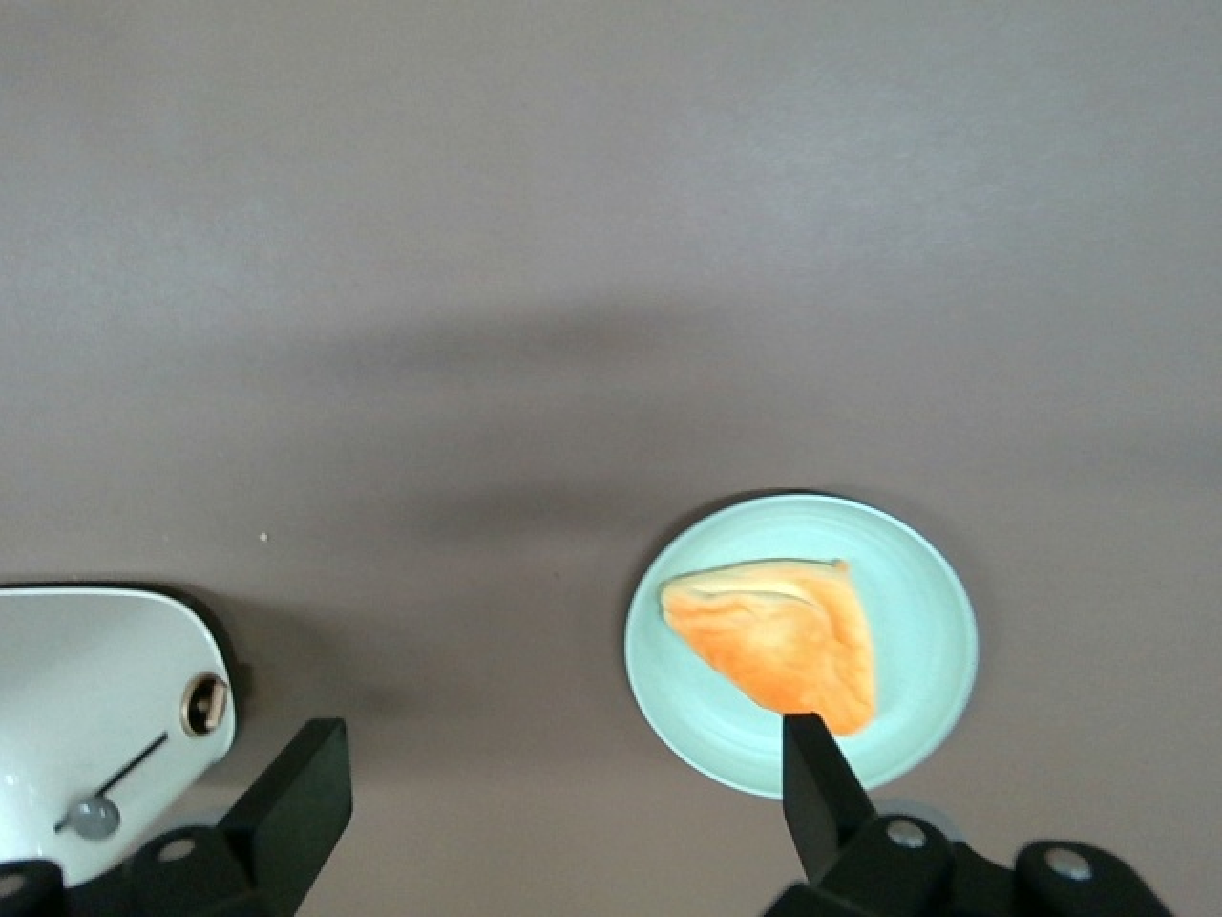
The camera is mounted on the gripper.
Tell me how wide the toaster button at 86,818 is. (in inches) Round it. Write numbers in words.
One inch.

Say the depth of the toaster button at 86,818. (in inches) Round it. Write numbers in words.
Fourteen inches.

